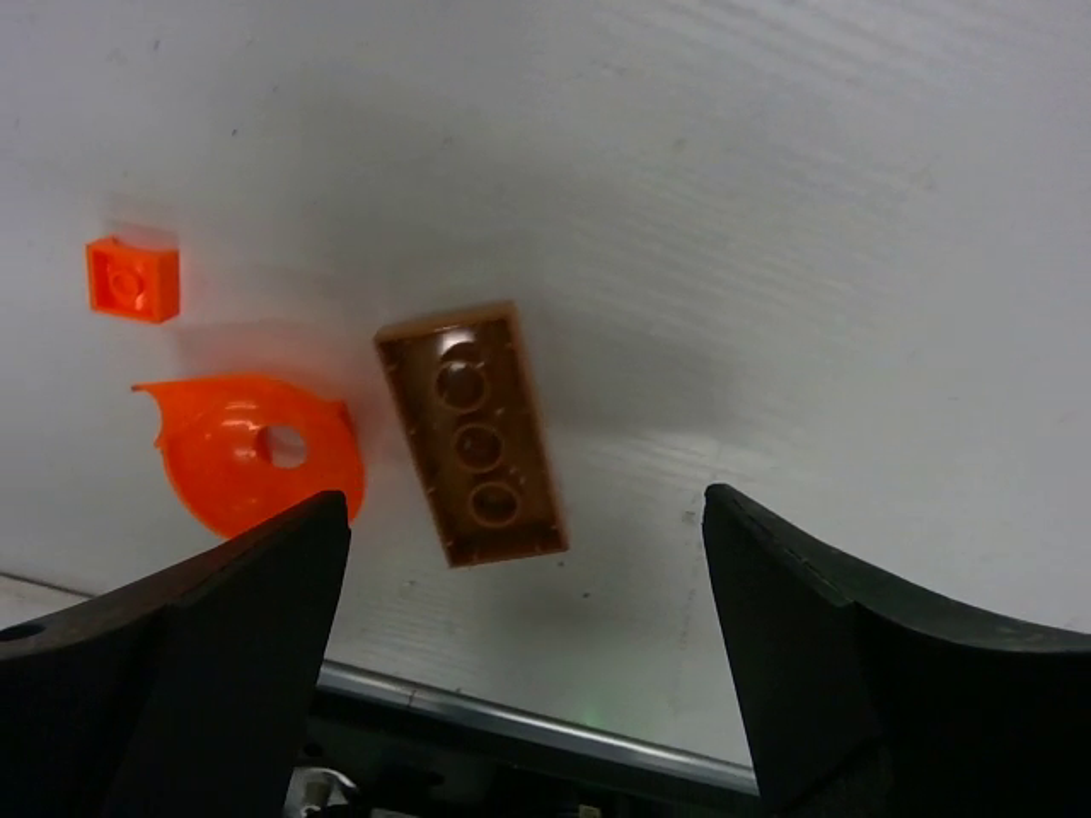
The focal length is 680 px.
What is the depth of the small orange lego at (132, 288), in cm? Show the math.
Actual size ≈ 1.6 cm
Opposite edges: (132, 247), (132, 317)
Size in the image = 317 − 247 = 70 px
Depth = focal length × actual size ÷ size in the image = 680 × 1.6 ÷ 70 = 15.5 cm
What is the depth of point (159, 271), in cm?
15.1
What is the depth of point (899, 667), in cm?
6.5
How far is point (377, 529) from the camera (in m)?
0.185
